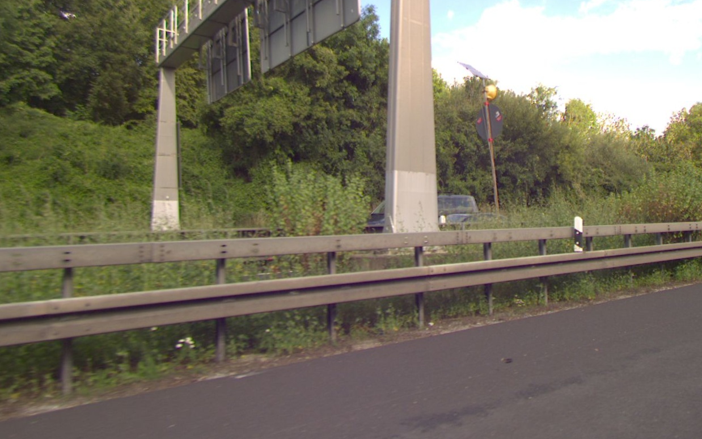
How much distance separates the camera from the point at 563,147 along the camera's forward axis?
37.0 meters

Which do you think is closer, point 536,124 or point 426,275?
point 426,275

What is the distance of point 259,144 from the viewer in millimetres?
28193

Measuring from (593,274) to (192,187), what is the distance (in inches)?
840

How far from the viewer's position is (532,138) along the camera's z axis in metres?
35.4

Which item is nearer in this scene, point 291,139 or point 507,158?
point 291,139

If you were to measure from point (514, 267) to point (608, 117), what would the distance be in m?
76.6

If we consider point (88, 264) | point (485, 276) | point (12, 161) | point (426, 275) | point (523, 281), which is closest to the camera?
point (88, 264)

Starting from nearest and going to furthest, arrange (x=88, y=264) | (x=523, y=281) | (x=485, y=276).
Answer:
(x=88, y=264)
(x=485, y=276)
(x=523, y=281)

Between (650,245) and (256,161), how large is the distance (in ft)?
70.2

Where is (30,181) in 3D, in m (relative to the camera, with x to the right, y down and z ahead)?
(-12.48, -1.46, 23.86)

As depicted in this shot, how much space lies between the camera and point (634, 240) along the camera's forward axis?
10348mm

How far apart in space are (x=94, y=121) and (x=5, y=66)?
5884mm

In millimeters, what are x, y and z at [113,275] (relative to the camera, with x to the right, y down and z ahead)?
(-2457, 556, 6270)

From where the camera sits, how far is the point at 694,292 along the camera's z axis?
871 cm

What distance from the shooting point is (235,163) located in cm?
3061

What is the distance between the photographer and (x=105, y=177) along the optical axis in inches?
996

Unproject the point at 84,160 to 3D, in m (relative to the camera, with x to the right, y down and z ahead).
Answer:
(-12.00, -2.60, 27.25)

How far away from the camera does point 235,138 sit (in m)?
31.4

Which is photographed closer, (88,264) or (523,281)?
(88,264)

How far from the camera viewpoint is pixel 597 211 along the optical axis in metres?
12.3

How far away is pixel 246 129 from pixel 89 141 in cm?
946

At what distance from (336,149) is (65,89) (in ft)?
64.0
